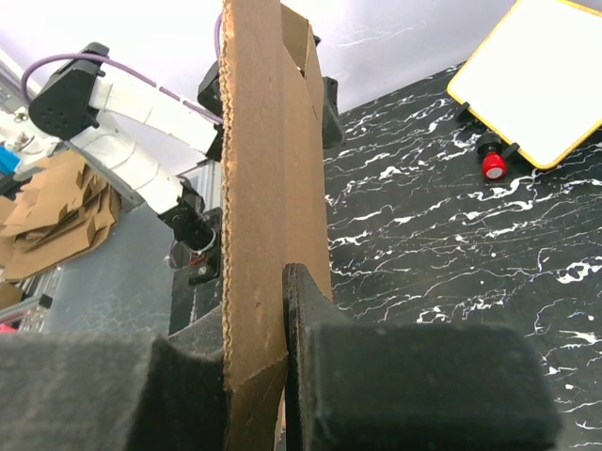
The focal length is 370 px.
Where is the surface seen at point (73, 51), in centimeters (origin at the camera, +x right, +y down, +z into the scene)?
(-48.3, -37.7, 77.6)

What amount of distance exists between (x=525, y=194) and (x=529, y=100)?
166mm

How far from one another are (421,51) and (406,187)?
38.3 cm

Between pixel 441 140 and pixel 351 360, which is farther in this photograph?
pixel 441 140

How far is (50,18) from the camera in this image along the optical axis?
726mm

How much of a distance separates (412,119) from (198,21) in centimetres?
49.2

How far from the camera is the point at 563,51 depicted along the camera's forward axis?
58.0 cm

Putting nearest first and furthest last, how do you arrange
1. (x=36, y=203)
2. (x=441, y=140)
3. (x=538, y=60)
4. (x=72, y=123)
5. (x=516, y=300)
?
(x=516, y=300) → (x=72, y=123) → (x=538, y=60) → (x=441, y=140) → (x=36, y=203)

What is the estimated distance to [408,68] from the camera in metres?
0.87

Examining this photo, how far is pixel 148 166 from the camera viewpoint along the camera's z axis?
24.70 inches

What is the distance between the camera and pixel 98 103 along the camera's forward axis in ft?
1.69

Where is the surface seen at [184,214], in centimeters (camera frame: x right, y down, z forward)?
(-21.9, -2.7, 69.2)

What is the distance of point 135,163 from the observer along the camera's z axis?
0.61m

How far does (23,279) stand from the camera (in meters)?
1.01

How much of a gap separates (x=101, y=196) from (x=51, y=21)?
17.98 inches

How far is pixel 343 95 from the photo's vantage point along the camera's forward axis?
90.5 centimetres

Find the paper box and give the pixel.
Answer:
[254,188]

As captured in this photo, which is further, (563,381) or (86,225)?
(86,225)
